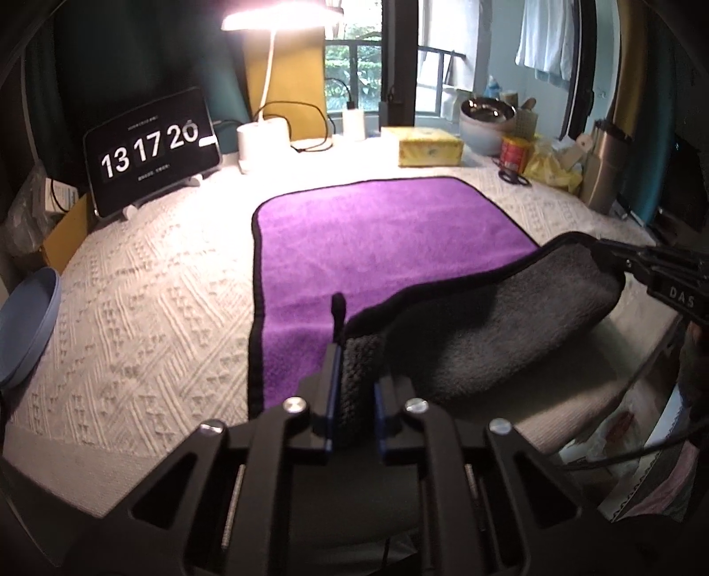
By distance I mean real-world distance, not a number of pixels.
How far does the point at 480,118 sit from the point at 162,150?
0.605 metres

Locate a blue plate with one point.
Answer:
[22, 328]

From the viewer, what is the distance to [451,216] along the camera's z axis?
0.288m

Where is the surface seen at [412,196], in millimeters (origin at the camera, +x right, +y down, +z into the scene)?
(74, -112, 320)

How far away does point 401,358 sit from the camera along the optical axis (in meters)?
0.134

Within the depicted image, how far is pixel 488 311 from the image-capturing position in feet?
0.536

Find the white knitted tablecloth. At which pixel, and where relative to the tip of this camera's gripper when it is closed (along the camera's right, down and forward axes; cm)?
(146, 310), offset (-18.9, -1.3, 6.6)

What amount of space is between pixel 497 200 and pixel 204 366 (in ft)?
1.289

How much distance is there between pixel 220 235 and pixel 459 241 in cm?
25.4

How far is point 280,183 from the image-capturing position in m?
0.364

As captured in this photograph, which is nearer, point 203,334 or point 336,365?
point 336,365

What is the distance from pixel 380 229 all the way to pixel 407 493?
230 mm

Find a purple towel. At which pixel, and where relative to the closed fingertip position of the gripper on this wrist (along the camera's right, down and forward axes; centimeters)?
[380,231], offset (2.8, -9.0, 13.5)

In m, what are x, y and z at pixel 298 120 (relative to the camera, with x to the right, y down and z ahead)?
(-0.102, -0.310, 0.432)

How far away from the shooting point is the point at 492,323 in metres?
0.159

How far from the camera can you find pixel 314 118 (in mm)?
435

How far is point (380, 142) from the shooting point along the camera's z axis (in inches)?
17.54

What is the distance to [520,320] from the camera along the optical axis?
16.0 centimetres

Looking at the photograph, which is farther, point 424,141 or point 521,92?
point 521,92

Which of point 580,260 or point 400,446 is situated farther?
point 580,260
